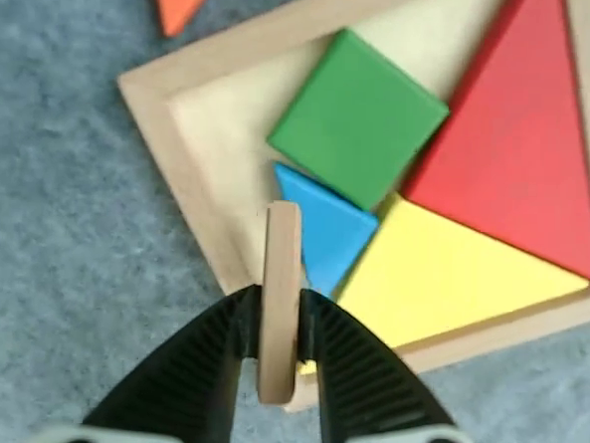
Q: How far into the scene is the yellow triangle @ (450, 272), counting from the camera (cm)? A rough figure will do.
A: 13 centimetres
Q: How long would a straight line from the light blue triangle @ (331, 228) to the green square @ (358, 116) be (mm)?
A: 32 millimetres
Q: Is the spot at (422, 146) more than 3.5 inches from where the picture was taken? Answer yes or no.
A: Yes
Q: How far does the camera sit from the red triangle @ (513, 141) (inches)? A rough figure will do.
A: 5 inches
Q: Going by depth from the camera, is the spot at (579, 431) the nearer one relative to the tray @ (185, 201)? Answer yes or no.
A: No
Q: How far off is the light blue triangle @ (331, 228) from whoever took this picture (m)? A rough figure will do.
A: 0.13 metres
